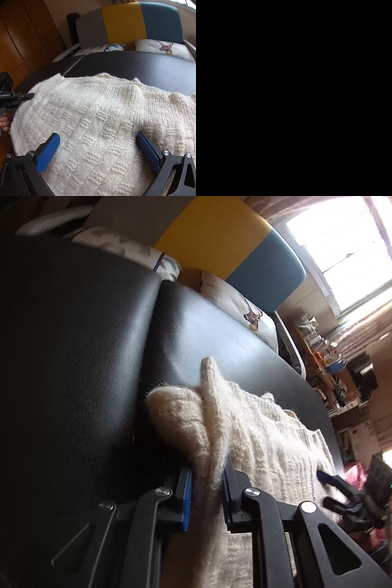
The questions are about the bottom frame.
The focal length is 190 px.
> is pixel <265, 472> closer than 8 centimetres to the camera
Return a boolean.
false
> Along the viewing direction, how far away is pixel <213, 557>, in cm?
around 8.0 centimetres
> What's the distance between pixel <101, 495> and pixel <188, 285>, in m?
around 0.905 metres
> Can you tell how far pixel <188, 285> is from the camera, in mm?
around 794 millimetres
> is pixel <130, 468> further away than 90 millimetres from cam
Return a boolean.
true
